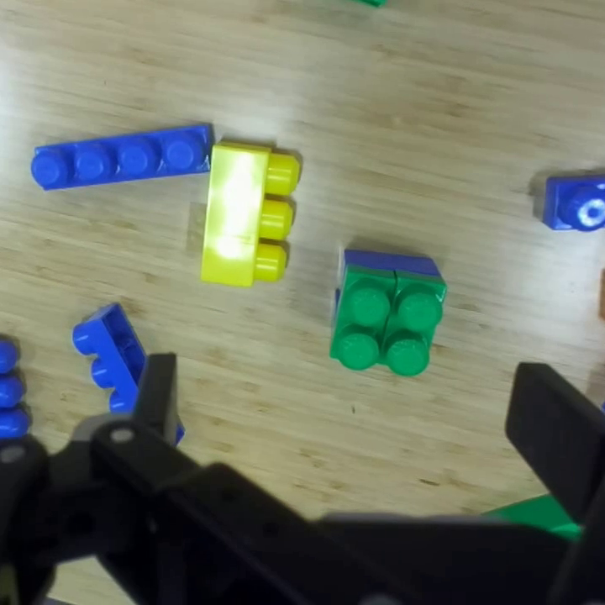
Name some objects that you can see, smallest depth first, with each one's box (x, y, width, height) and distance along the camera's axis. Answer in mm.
- green toy block: [330, 266, 117, 110]; 403 mm
- blue toy block: [31, 124, 182, 66]; 409 mm
- yellow toy block: [201, 142, 99, 145]; 427 mm
- blue toy block: [343, 250, 98, 28]; 430 mm
- blue toy block: [72, 303, 74, 110]; 478 mm

